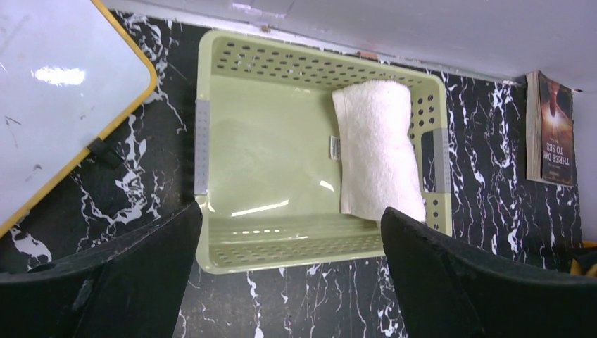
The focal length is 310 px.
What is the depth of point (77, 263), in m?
0.08
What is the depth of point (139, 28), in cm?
31.4
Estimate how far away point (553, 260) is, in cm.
58.8
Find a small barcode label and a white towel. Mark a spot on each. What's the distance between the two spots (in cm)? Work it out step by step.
Small barcode label: at (334, 140), depth ≈ 39.6 cm
White towel: at (372, 103), depth ≈ 35.7 cm
Offset in the image plane ≈ 5.5 cm
Depth offset = 39.6 − 35.7 = 3.9 cm
Distance = √(offset in the image plane² + depth offset²) = √(5.5² + 3.9²) = 6.7 cm
